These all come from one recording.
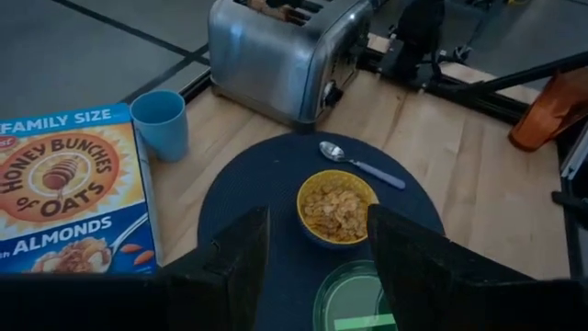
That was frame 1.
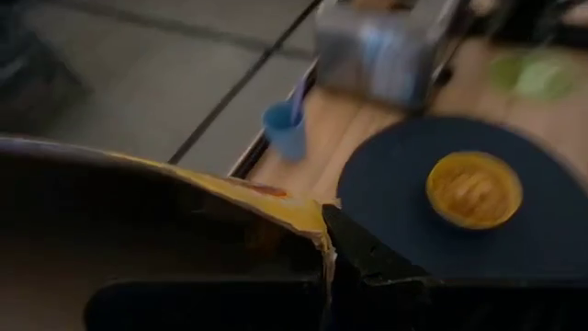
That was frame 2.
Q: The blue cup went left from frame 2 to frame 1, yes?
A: yes
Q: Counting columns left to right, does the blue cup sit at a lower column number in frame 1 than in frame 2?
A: yes
